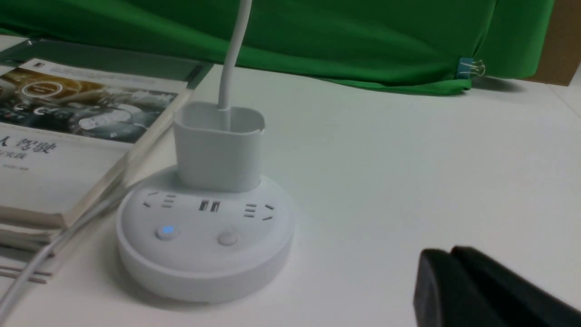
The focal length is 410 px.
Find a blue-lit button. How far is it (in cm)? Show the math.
Location: (168, 230)
Edges: (156, 232), (179, 232)
Span in pixels = 179 - 156 = 23 px
Actual span: about 1.6 cm
Depth = focal length * actual span / span in pixels = 410 * 1.6 / 23 = 28.5 cm
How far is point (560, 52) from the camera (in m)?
0.661
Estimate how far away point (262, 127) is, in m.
0.322
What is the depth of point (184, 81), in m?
0.486
